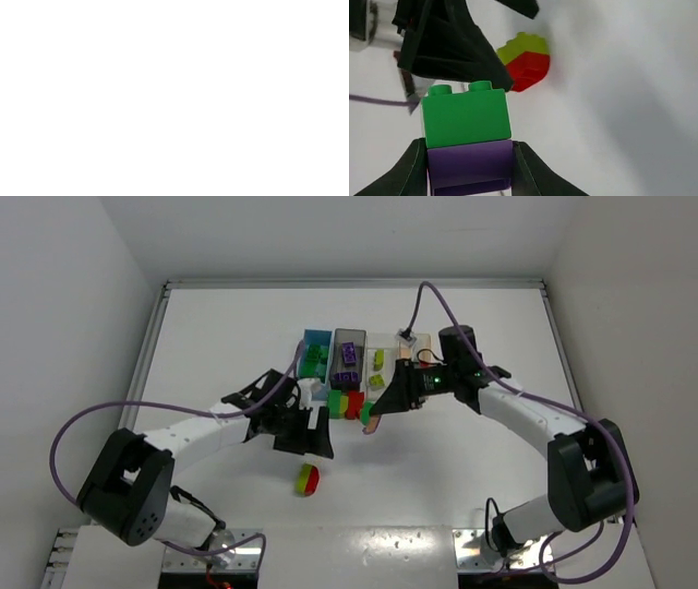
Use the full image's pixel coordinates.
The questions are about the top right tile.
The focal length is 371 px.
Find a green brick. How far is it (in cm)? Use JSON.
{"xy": [467, 114], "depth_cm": 13.5}
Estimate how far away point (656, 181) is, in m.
0.264
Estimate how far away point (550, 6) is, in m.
0.359
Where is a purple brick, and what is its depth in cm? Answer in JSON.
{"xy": [470, 169], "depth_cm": 13.5}
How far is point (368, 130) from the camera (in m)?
0.703
